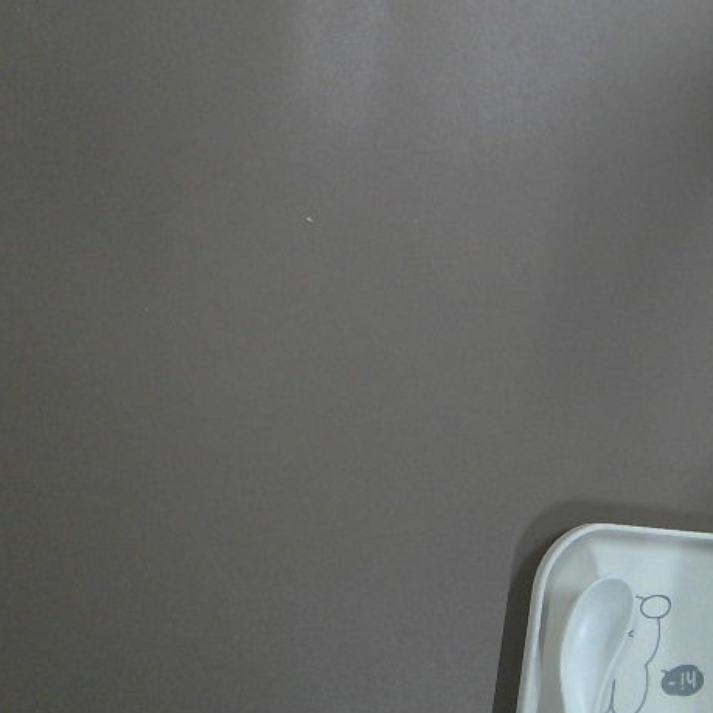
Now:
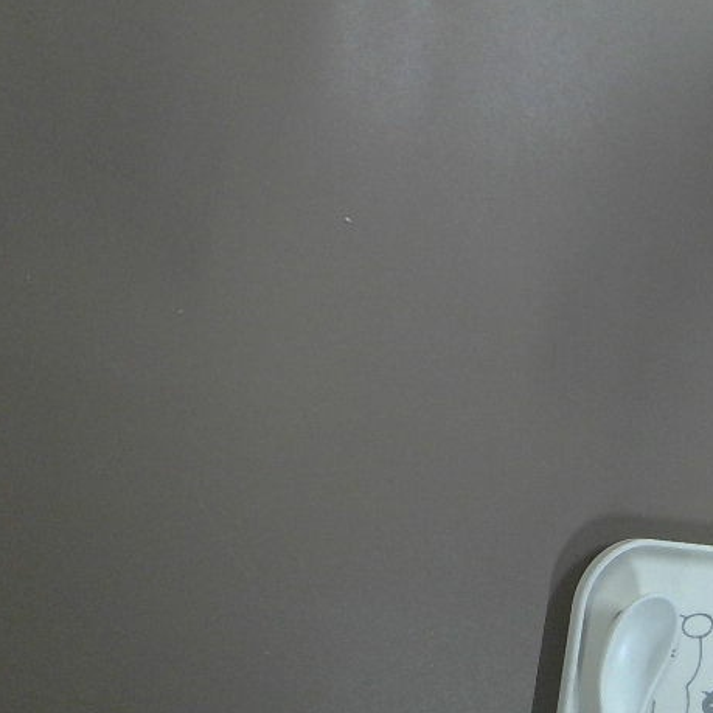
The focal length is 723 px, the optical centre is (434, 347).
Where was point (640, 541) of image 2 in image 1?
[599, 525]
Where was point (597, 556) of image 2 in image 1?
[556, 541]
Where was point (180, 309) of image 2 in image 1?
[146, 308]
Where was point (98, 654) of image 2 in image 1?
[70, 642]
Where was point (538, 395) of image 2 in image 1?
[497, 387]
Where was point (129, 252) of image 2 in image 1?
[95, 253]
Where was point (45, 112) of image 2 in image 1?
[11, 119]
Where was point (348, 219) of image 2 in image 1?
[309, 219]
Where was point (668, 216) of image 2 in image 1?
[622, 213]
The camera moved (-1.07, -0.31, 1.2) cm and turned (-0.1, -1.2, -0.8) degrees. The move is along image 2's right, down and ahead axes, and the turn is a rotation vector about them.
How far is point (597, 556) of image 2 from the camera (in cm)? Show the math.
Same point in image 1: (556, 541)
Lens distortion: small
Without the rotation = (556, 541) rotated by (0.1, 1.2, 0.8) degrees = (569, 542)
Parallax in x = 569 - 597 = -28 px
Pixels from centre = 569 - 434 = 135 px
Depth = (focal length * move right - pixels from centre * move ahead) / parallax = (723 * (-1.07) - 135 * 1.2) / (-28) = (-773.61 - 162) / (-28) = -935.61 / (-28) = 33.4 cm
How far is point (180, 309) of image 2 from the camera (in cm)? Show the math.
Same point in image 1: (146, 308)
Lens distortion: small
Without the rotation = (146, 308) rotated by (0.1, 1.2, 0.8) degrees = (164, 303)
Parallax in x = 164 - 180 = -16 px
Pixels from centre = 164 - 434 = -270 px
Depth = (focal length * move right - pixels from centre * move ahead) / parallax = (723 * (-1.07) - (-270) * 1.2) / (-16) = (-773.61 - (-324)) / (-16) = -449.61 / (-16) = 28.1 cm
